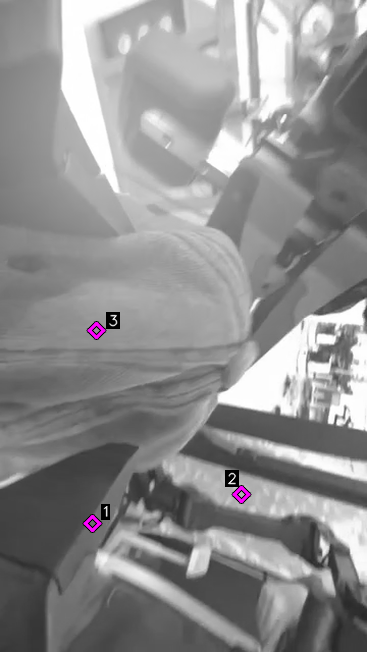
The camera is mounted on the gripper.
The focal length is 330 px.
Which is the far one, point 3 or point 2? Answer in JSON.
{"result": "point 2"}
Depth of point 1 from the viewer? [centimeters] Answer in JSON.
{"result_cm": 7.4}
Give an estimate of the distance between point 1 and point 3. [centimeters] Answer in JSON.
{"result_cm": 4.6}
